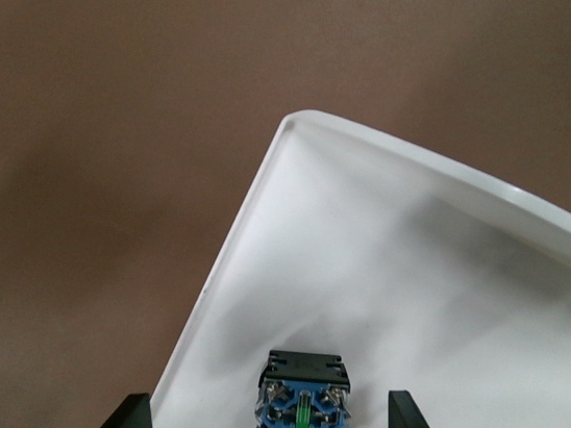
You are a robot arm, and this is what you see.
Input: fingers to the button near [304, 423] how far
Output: about 1.8 centimeters
